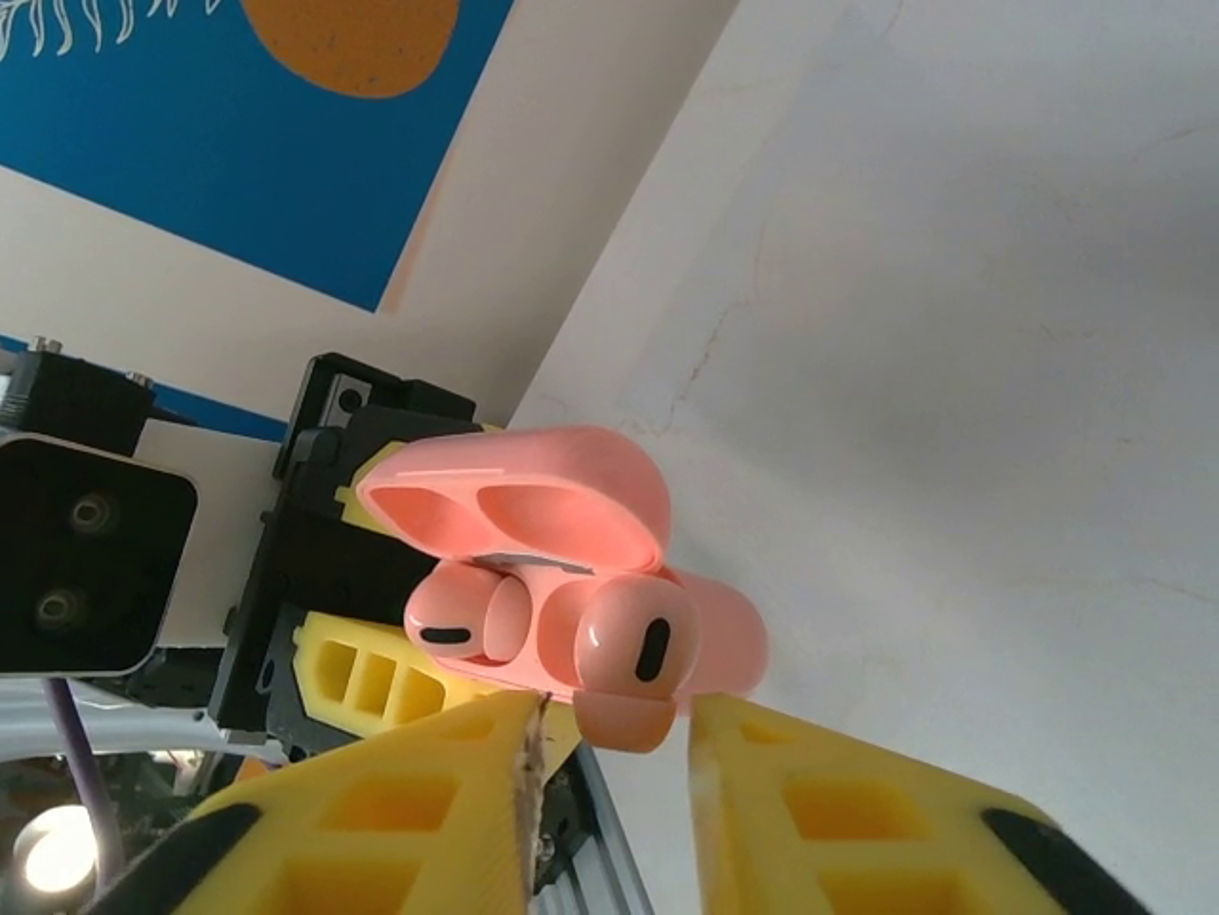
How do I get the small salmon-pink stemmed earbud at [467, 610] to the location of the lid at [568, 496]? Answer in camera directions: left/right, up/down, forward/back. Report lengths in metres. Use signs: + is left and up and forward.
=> -0.016, +0.018, -0.015
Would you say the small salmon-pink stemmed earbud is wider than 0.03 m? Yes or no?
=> No
